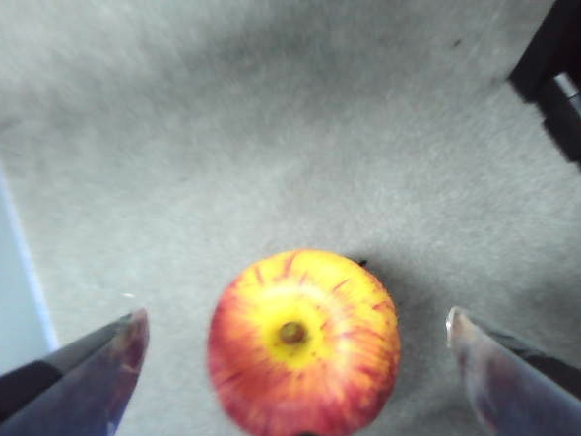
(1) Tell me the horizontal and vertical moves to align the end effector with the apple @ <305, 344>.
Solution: right: 0.2 cm, down: 1.1 cm
